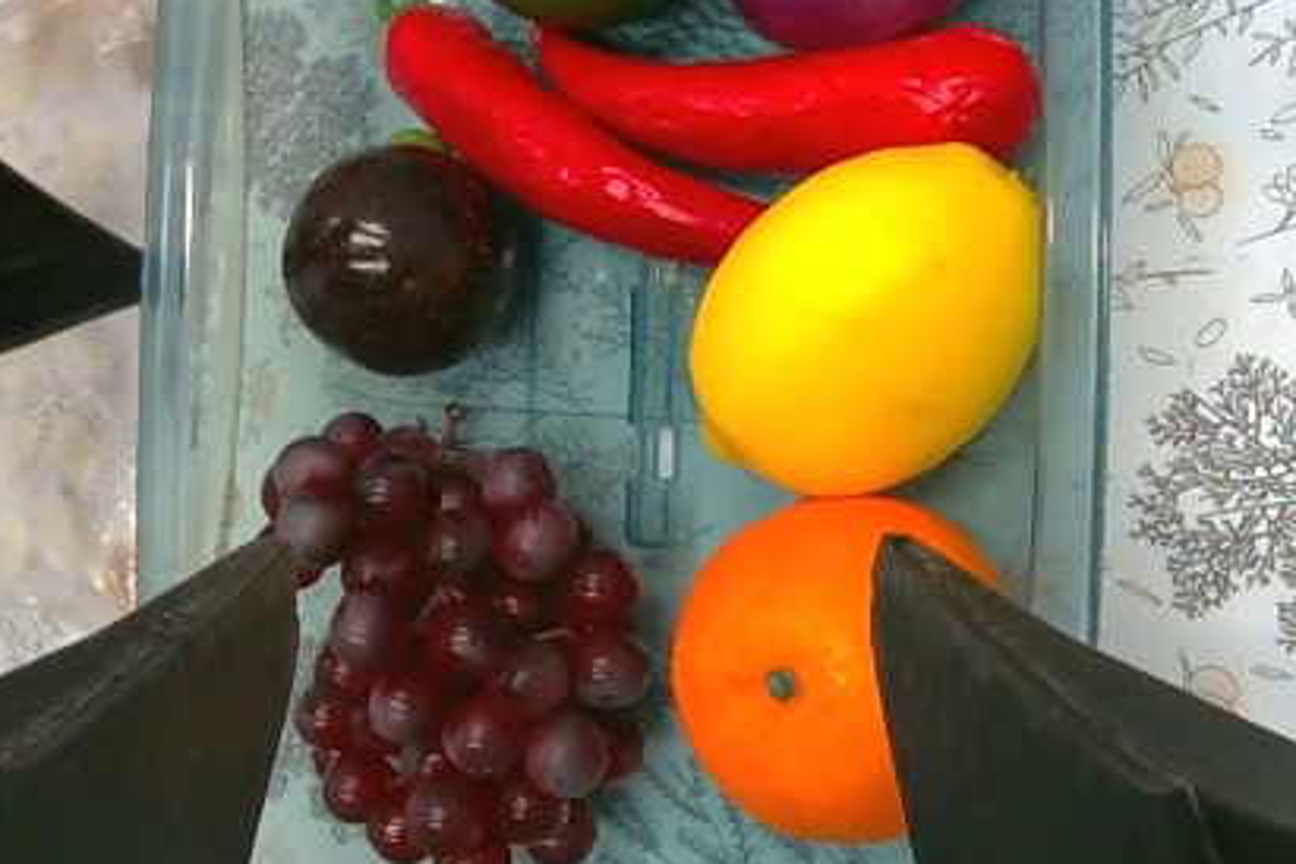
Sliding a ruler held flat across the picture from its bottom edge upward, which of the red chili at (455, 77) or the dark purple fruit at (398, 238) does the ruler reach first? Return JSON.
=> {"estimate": "the dark purple fruit"}
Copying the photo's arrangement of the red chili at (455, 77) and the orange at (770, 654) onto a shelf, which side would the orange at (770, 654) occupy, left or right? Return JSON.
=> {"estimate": "right"}
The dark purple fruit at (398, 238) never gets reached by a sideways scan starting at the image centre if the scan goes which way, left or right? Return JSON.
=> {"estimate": "right"}
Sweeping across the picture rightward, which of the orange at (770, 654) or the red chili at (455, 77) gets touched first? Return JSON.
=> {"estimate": "the red chili"}
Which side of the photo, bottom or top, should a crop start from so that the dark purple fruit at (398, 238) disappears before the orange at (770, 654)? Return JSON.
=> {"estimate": "top"}
